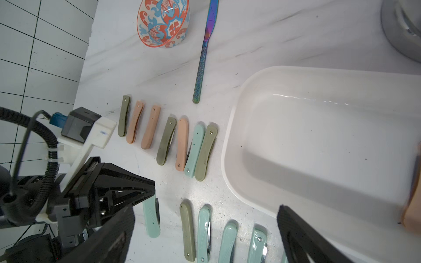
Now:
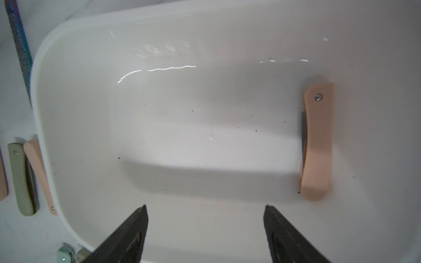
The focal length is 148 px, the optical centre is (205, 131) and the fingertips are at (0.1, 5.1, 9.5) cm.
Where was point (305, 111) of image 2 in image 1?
[419, 156]
